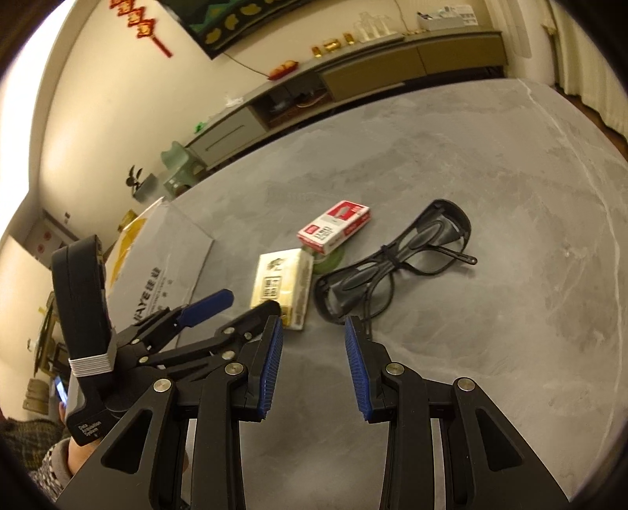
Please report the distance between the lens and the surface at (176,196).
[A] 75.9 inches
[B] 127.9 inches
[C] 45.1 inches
[A] 75.9 inches
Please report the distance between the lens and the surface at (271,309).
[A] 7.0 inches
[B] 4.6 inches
[A] 7.0 inches
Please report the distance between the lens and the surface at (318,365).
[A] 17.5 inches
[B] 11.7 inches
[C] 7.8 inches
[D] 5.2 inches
[C] 7.8 inches
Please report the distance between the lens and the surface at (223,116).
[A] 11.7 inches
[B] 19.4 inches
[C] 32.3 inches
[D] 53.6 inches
[D] 53.6 inches
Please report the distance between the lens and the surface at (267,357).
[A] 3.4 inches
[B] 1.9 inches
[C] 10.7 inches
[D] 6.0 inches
[A] 3.4 inches
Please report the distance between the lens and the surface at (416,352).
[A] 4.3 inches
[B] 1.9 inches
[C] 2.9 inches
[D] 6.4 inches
[D] 6.4 inches
